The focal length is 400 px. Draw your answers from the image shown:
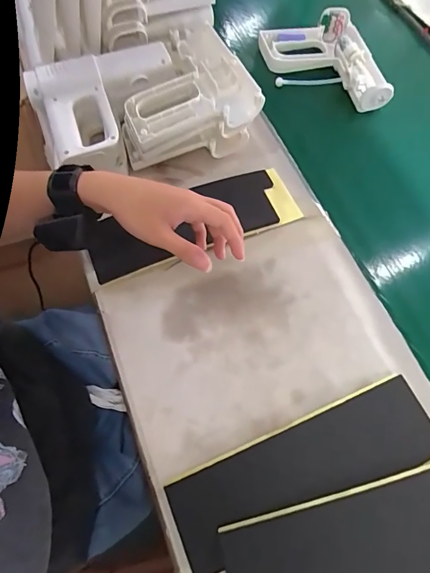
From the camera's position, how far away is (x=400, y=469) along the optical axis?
0.418 metres

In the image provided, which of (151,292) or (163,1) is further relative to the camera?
(163,1)

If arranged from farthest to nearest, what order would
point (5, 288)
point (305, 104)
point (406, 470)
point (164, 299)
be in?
point (5, 288), point (305, 104), point (164, 299), point (406, 470)

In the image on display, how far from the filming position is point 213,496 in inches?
16.11

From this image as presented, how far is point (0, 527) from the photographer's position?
35.9 centimetres

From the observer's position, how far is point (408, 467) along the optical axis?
0.421m

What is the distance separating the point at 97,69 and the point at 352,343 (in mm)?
510

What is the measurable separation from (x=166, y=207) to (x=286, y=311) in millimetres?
210

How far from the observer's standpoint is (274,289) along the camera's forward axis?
0.522m

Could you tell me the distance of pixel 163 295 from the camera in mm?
518

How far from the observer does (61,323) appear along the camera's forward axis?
57.7 cm

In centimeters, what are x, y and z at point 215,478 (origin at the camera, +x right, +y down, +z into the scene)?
(0.0, 20.1, 41.7)

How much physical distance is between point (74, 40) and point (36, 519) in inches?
25.08

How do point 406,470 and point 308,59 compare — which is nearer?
point 406,470

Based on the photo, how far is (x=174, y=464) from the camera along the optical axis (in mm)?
429

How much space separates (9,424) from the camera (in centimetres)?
44.8

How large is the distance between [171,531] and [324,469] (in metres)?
0.170

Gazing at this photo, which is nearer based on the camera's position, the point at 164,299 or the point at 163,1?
the point at 164,299

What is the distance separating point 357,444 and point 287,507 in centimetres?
10.1

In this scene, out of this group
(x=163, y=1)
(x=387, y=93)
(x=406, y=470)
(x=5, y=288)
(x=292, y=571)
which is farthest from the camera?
(x=5, y=288)

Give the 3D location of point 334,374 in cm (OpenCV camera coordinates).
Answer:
(14.3, 10.5, 47.4)

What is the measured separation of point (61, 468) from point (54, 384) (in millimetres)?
105

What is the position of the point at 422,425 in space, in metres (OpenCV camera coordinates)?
(0.235, 0.157, 0.449)
